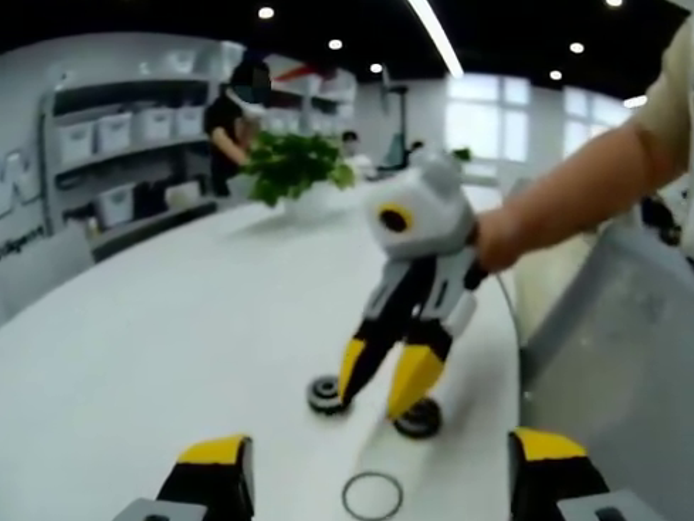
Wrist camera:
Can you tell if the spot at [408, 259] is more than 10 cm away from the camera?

Yes

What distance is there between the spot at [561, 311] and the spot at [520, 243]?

10.7 cm

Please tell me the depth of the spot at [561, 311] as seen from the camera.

27.4 cm

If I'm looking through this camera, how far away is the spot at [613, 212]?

21.3 cm

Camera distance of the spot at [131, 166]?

207.0 cm

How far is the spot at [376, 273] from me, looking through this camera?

54.2 cm

